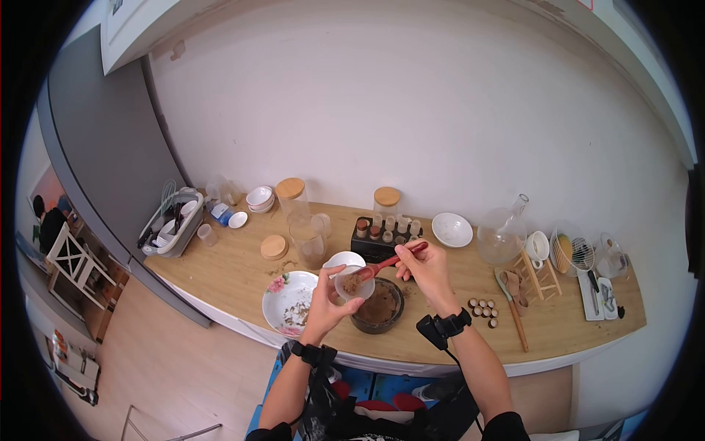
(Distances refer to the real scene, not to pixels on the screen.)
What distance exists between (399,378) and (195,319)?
1236 mm

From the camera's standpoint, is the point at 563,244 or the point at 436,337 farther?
the point at 563,244

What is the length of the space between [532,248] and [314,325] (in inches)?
28.45

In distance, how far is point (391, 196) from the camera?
0.727 metres

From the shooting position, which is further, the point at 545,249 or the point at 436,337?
the point at 545,249

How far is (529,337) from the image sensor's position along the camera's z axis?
1.566 ft

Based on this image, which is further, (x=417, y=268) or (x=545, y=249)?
(x=545, y=249)

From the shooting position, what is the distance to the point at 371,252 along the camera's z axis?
682 mm

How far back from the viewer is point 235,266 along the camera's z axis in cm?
68.8

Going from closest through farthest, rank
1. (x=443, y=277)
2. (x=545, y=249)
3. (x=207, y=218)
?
(x=443, y=277)
(x=545, y=249)
(x=207, y=218)

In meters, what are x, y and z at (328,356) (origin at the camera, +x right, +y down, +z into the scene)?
(-0.063, 0.269, 0.392)

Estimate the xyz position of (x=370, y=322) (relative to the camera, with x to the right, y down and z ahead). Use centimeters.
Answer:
(2.5, 23.8, 50.0)

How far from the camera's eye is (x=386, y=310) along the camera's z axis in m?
0.546

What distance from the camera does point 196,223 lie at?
76.9 cm

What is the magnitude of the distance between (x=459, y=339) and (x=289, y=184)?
663 mm

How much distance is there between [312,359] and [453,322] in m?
0.254

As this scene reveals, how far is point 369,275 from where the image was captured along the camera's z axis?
1.341ft

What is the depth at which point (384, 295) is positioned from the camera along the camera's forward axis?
1.880 feet

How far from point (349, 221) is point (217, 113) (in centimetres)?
169.5

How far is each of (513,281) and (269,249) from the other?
32.41 inches

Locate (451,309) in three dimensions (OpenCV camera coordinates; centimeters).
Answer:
(14.3, 13.7, 31.3)

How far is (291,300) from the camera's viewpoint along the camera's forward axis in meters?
0.610

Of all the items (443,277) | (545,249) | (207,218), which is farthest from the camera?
(207,218)
